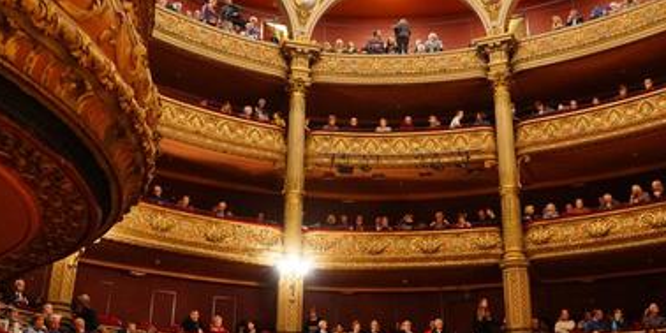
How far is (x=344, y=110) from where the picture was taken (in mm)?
21424

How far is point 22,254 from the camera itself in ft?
18.8

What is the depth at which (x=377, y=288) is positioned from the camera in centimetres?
2012

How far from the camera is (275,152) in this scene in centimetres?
1905

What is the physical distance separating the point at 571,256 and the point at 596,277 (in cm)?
257

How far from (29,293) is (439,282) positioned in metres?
9.73

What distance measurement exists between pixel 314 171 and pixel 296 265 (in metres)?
2.76

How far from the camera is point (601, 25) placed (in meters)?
18.2

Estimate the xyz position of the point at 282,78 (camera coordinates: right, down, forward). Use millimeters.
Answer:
(-1272, -2245, 19622)

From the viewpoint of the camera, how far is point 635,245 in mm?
16218

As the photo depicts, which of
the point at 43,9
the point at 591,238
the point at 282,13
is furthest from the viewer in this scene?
the point at 282,13

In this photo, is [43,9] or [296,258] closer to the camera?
[43,9]

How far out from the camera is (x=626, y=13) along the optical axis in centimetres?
1786

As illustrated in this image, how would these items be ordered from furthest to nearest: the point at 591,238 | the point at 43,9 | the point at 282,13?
the point at 282,13 > the point at 591,238 > the point at 43,9

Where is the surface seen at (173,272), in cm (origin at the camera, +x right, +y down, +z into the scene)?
(-395, 263, 1922)

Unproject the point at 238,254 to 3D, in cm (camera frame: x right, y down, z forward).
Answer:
(-214, 201, 1758)

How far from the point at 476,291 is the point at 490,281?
638 millimetres

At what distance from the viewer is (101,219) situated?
17.2 ft

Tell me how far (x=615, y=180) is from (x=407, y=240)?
597 cm

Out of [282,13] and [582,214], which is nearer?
[582,214]

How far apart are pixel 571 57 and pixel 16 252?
1543cm

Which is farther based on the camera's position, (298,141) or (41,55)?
(298,141)

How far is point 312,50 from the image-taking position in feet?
64.6
